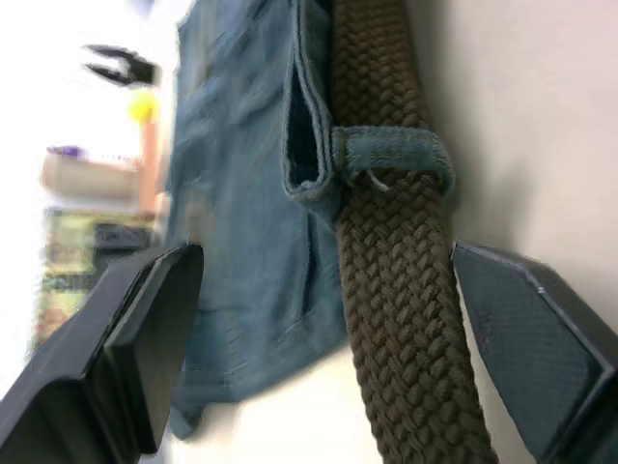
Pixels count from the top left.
deeper of the point at [402, 249] and the point at [314, 40]: point at [314, 40]
farther object (the point at [129, 302] | the point at [433, 147]): point at [433, 147]
nearer the camera, the point at [608, 260] or the point at [133, 195]: point at [608, 260]
depth reading for the point at [486, 287] (mm): 77
